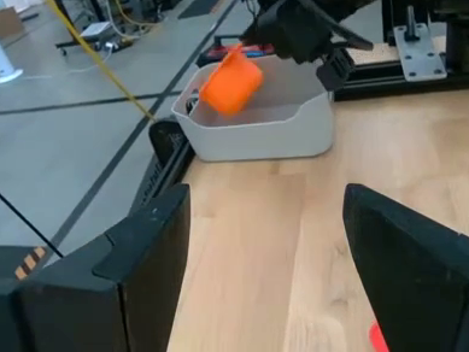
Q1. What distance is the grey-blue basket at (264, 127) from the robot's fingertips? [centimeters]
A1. 34.7 centimetres

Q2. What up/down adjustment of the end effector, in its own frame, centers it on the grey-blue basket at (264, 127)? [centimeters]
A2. Down by 8.7 centimetres

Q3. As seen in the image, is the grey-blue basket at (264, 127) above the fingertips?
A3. Yes

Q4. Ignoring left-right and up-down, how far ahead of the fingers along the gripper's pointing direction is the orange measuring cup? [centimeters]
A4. 39.2 centimetres

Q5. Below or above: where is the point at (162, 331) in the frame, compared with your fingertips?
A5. Below

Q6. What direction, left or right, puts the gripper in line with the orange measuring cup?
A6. Left

